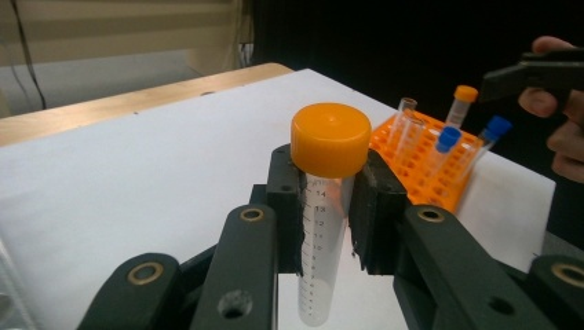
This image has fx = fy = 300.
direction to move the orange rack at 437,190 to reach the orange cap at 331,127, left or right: left
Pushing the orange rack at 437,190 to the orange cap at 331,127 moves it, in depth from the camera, closer
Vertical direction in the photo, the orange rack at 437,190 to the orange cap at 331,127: up.
